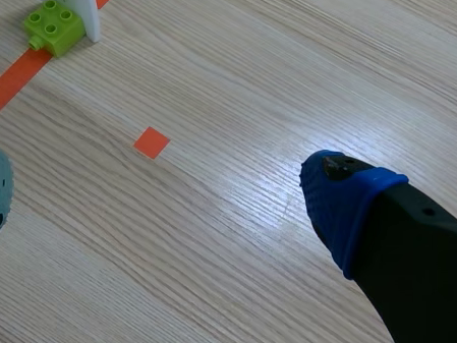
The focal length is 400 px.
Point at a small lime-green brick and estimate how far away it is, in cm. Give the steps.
Pixel: (55, 27)
Opposite edges: (31, 48), (72, 11)
Size in the image = sqrt((72 - 31)^2 + (48 - 11)^2) = 55 px
Actual size: about 4.2 cm
Distance = focal length * actual size / size in the image = 400 * 4.2 / 55 = 30.5 cm
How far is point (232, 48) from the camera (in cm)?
33.8
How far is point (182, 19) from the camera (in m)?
0.345
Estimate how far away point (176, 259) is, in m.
0.267
